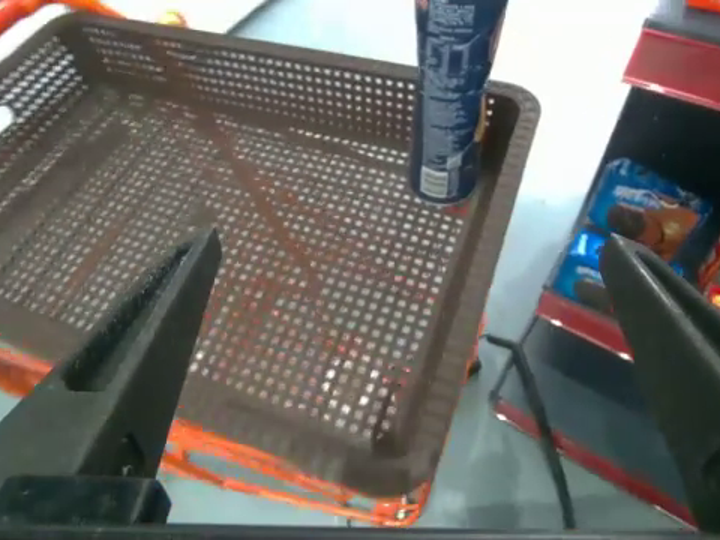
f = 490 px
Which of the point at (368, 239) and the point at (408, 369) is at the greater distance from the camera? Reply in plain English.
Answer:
The point at (368, 239), I'd say.
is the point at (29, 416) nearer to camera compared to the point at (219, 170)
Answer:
Yes.
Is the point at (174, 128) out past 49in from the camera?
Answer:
No.
